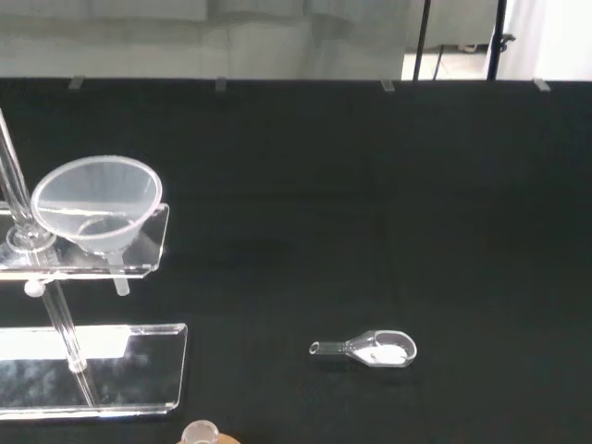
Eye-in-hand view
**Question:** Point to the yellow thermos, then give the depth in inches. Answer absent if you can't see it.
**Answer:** absent

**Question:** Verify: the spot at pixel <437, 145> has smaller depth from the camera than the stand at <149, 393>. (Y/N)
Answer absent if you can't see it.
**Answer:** N

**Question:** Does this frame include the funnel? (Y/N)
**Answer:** Y

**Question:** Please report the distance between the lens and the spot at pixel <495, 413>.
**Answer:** It's about 20.8 inches away.

